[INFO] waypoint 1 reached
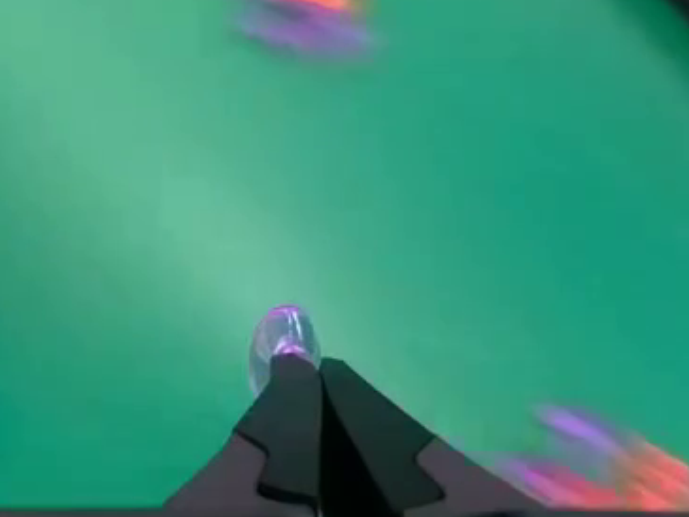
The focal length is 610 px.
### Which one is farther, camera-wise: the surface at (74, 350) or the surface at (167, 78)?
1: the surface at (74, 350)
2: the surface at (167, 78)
2

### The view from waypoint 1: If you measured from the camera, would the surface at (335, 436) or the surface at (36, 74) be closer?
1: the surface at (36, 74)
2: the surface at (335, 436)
2

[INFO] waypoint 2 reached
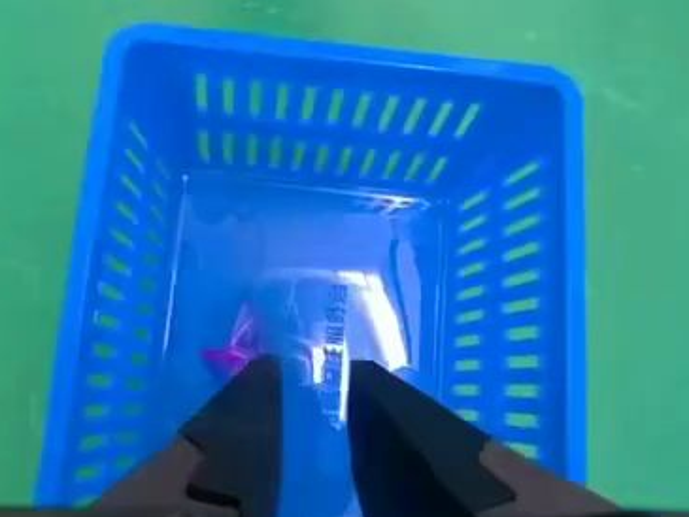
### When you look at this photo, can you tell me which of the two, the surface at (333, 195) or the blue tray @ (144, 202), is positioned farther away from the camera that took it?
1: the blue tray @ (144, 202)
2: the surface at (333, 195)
2

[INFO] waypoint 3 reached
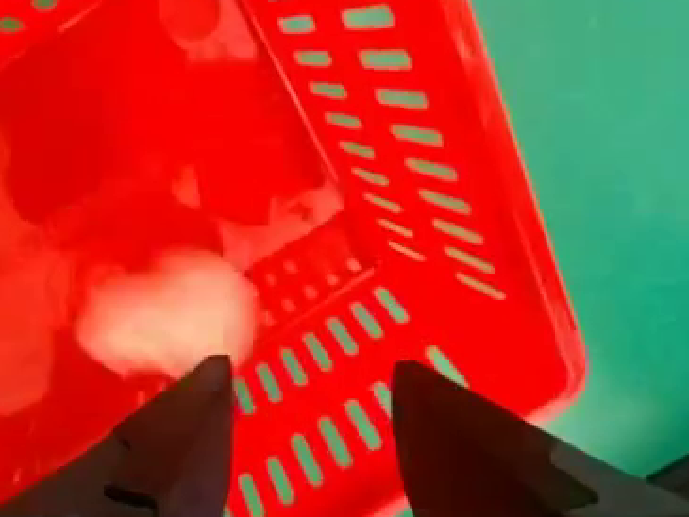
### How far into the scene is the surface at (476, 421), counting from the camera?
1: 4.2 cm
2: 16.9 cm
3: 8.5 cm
3

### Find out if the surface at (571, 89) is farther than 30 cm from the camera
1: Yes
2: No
2

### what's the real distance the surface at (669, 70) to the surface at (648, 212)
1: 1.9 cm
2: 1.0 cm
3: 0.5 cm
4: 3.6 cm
4

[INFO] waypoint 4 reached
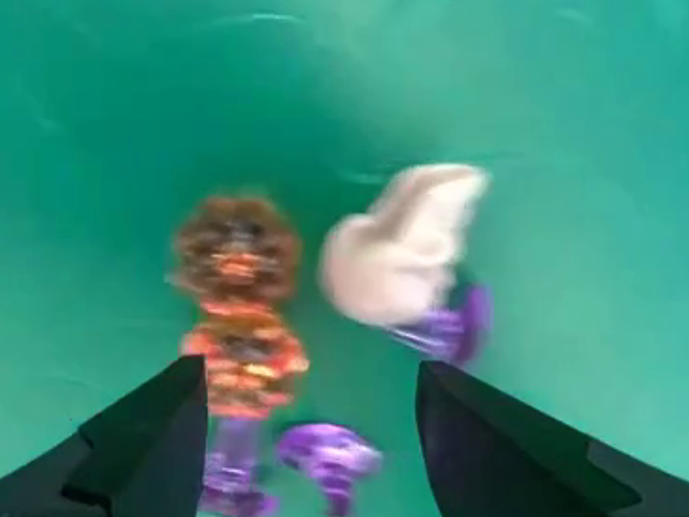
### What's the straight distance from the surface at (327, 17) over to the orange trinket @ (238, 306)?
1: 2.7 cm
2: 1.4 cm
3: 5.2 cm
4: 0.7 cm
3

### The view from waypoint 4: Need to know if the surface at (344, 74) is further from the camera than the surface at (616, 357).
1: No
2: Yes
1

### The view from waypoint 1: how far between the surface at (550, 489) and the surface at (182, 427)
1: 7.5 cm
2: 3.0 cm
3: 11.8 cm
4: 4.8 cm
3

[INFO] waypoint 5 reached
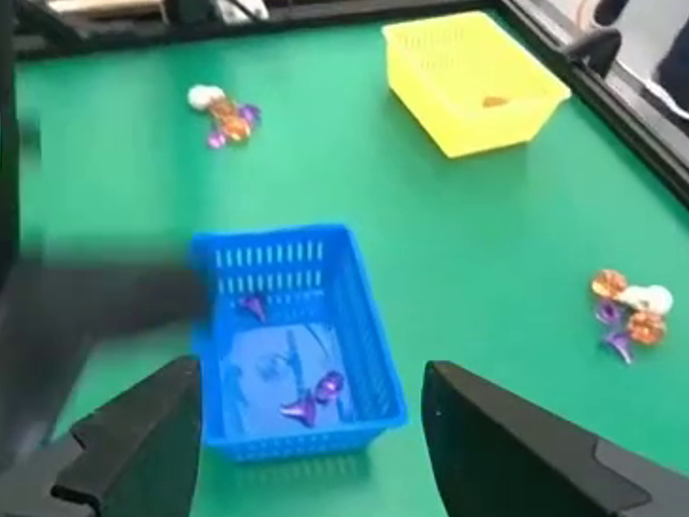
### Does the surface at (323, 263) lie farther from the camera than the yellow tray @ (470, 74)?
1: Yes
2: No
2

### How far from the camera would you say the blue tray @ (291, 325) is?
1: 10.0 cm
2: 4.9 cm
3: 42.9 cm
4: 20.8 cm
3

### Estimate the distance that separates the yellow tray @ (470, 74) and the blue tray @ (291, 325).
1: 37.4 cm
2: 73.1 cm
1

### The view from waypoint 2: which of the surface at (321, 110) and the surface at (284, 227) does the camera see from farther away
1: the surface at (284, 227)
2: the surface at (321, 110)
1

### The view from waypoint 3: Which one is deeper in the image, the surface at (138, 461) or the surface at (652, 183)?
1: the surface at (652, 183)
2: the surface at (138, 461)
1

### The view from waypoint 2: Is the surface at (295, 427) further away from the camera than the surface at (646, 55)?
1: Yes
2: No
2

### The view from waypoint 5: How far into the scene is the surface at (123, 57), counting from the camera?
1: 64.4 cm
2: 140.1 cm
1

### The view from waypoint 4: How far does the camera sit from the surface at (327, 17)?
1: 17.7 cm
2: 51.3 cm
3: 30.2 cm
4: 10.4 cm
4

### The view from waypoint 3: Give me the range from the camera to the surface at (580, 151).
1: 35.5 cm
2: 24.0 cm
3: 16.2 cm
3

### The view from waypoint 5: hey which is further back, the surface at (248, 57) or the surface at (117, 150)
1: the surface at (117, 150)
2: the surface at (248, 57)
2

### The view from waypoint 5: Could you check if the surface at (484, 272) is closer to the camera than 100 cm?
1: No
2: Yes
2

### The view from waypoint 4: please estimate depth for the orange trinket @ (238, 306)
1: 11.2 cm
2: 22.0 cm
1

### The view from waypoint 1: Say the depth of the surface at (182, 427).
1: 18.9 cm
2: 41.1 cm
1

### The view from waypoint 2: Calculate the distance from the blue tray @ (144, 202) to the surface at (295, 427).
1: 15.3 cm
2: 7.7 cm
2

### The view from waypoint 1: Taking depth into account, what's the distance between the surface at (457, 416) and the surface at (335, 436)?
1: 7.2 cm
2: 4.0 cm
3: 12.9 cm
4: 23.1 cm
3

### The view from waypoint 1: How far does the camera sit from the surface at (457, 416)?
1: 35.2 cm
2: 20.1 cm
2

